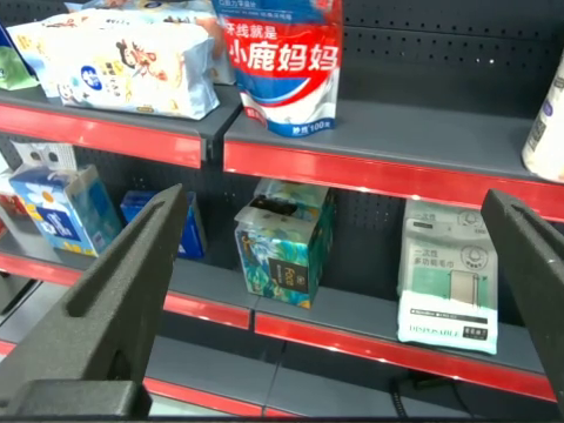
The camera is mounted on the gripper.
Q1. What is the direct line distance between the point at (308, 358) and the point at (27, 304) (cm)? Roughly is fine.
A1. 82 cm

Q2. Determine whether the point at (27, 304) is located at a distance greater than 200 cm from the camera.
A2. no

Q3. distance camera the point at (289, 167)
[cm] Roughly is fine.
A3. 48 cm

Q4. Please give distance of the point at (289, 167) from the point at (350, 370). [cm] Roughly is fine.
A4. 71 cm

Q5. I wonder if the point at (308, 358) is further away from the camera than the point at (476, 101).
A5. yes

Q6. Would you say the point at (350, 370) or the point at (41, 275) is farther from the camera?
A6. the point at (350, 370)

